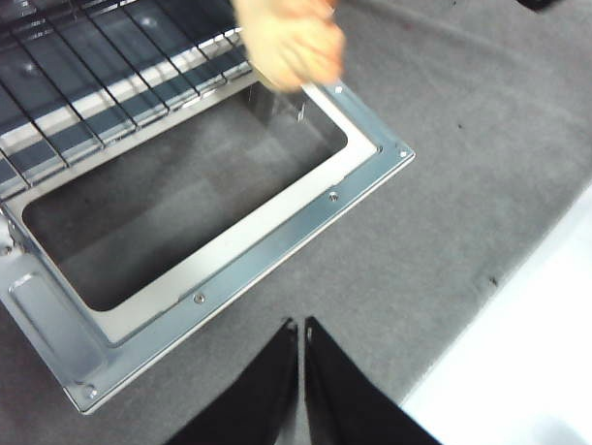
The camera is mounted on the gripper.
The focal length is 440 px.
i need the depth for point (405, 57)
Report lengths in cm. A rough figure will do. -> ~46cm
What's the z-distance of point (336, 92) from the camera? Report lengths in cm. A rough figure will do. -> ~37cm
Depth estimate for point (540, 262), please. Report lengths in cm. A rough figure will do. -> ~39cm
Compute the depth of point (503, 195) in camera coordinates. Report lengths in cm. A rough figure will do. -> ~42cm
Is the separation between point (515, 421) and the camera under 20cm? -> No
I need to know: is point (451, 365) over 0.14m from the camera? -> Yes
